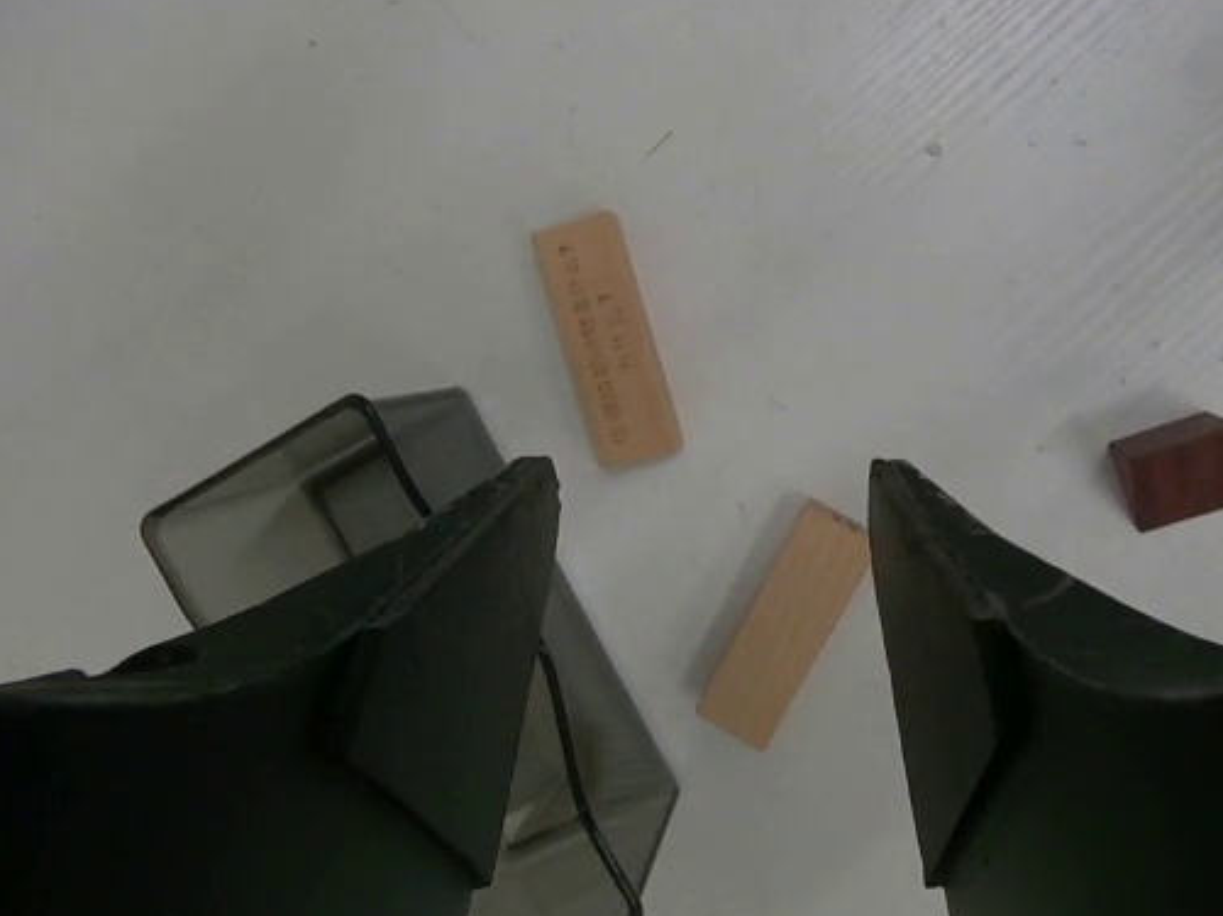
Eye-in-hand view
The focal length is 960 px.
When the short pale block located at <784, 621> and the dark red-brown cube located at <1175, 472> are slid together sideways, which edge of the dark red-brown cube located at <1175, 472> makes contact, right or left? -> left
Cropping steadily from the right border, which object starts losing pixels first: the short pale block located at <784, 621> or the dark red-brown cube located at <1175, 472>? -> the dark red-brown cube
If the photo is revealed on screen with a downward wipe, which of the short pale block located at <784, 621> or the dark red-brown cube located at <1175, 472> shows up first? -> the dark red-brown cube
